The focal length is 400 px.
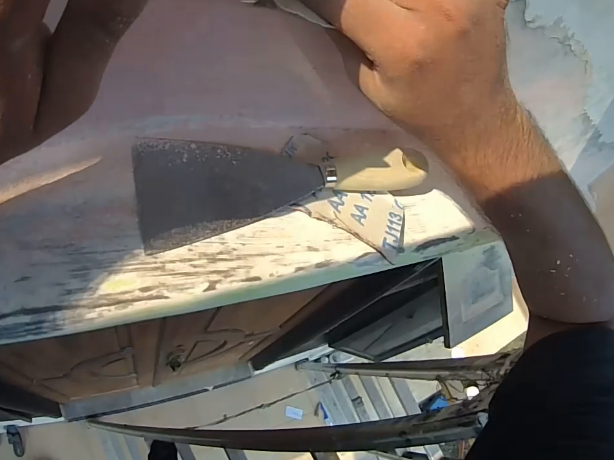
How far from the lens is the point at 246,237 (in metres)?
0.233

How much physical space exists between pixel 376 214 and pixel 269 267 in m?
0.091

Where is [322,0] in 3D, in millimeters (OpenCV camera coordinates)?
(5, -94, 144)

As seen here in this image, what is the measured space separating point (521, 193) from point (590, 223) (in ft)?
0.318

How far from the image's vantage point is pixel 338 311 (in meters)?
1.590

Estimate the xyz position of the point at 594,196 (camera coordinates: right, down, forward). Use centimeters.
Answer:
(104.1, -9.8, 115.8)

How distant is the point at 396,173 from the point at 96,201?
19.9 cm

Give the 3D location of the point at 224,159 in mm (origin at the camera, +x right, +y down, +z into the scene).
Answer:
(-52, -43, 241)

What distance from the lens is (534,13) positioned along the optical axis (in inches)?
9.21

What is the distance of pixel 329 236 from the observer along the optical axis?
0.258 m

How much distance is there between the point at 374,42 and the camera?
0.471 feet

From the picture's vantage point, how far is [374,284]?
1.405 metres

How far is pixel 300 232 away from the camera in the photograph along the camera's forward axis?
250 millimetres

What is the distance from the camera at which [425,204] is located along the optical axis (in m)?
0.316

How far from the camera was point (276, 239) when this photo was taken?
24.1cm
